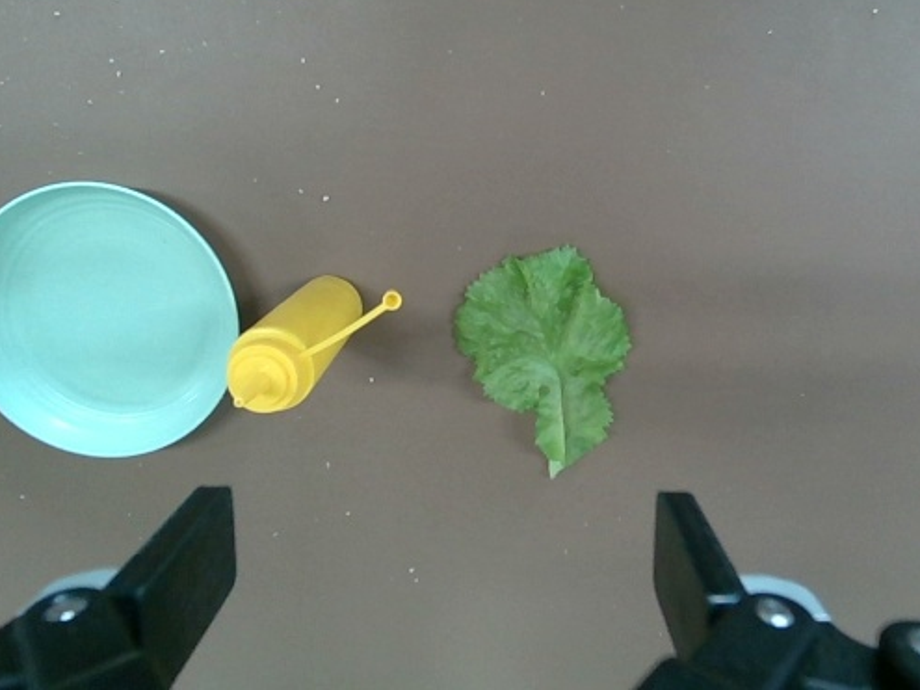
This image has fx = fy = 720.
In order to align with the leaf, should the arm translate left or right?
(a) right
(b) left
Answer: (a) right
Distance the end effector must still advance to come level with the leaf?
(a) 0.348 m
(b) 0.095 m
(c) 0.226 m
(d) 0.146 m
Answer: (a) 0.348 m
